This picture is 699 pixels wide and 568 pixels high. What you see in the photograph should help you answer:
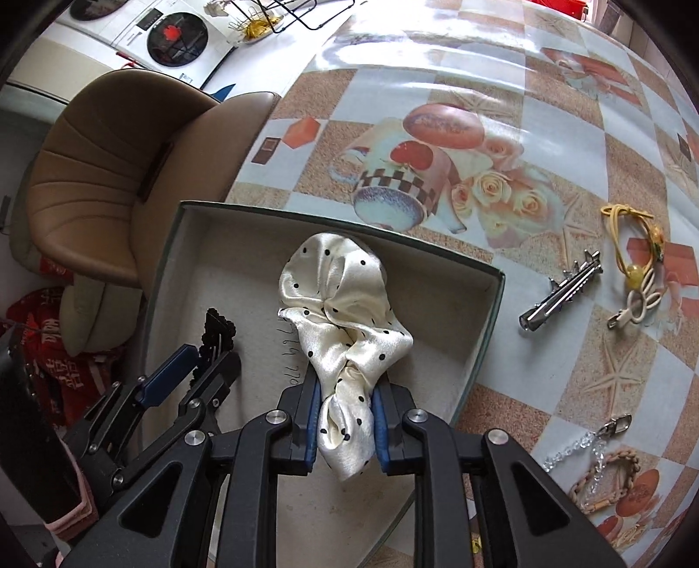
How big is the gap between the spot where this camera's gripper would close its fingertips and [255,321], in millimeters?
69

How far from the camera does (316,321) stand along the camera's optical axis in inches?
4.43

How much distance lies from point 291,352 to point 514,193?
0.514ft

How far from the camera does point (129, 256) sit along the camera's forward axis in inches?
19.99

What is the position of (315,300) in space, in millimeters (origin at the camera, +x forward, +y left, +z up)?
(119, 12, -1)

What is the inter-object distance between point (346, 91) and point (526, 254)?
17.5cm

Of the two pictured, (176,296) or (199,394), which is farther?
(176,296)

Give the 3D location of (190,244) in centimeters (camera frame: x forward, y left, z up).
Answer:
(18.3, 11.9, 4.2)

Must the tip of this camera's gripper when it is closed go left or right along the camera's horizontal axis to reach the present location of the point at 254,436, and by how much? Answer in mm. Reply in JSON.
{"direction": "left", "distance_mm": 26}

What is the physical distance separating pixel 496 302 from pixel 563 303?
0.178ft

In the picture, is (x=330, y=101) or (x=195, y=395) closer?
(x=195, y=395)

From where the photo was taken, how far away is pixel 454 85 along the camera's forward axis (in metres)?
0.133

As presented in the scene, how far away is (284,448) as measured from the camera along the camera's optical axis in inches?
2.69

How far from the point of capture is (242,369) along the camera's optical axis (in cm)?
16.5

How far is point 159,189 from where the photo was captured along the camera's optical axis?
18.68 inches

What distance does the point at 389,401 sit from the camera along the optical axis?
3.43 inches

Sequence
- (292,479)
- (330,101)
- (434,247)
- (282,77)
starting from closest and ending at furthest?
(434,247)
(292,479)
(330,101)
(282,77)

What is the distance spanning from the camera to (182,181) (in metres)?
0.433

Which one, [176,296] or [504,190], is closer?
[504,190]

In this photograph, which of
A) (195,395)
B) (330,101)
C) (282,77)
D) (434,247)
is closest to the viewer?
(434,247)

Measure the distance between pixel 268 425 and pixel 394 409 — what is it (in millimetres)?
41

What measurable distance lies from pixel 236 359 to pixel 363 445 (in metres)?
0.110

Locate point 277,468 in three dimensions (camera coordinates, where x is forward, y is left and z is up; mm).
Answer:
(64, 18, -48)

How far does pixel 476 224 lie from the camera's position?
126 mm

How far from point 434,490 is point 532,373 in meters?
0.096

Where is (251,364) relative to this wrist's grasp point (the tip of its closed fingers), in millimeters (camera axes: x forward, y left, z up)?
(33, 59, -6)

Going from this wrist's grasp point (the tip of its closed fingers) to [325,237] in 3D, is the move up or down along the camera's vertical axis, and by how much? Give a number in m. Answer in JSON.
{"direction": "up", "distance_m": 0.064}
